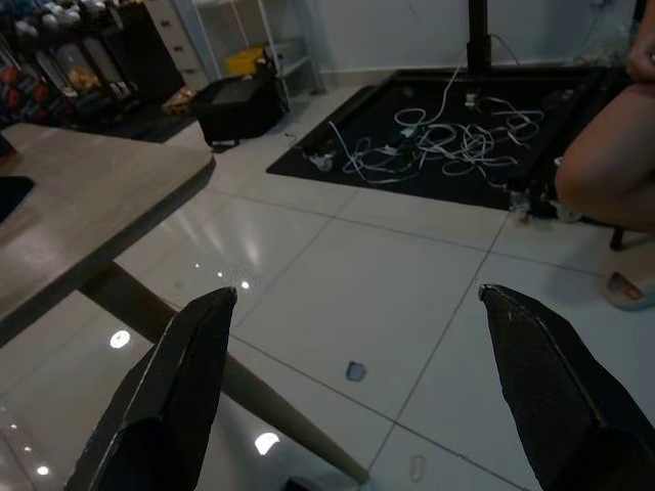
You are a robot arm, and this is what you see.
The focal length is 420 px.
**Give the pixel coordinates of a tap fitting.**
no tap fitting in this image

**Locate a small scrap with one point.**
(354, 370)

